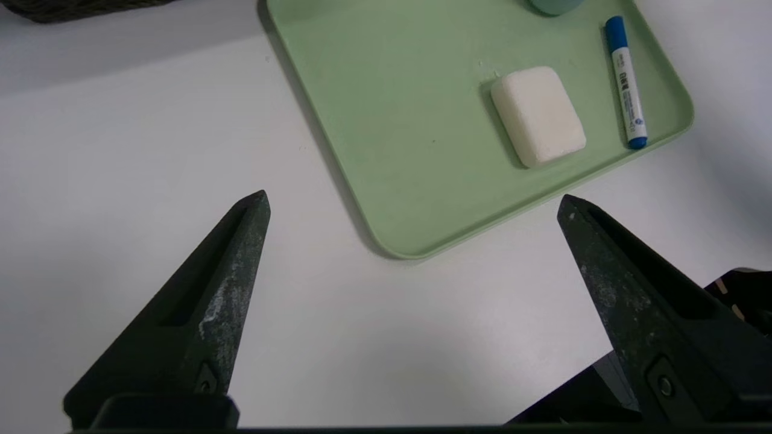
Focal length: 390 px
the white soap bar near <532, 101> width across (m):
0.063
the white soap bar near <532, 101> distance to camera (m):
0.335
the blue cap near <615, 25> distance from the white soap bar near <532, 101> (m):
0.165
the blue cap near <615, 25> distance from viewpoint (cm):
40.1
